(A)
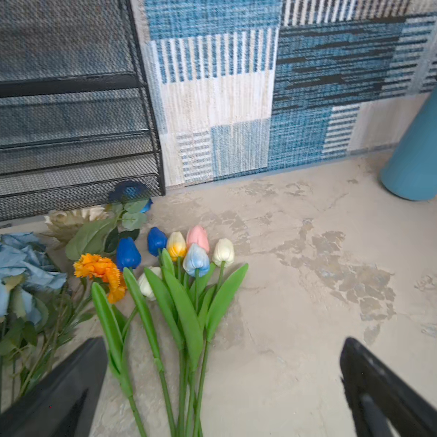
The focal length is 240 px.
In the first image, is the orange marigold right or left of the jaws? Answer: Left.
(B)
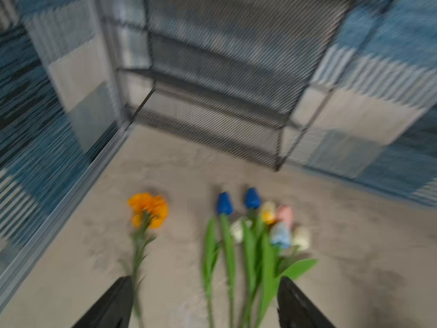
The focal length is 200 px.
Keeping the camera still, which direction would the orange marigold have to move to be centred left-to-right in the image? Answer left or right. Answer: Right.
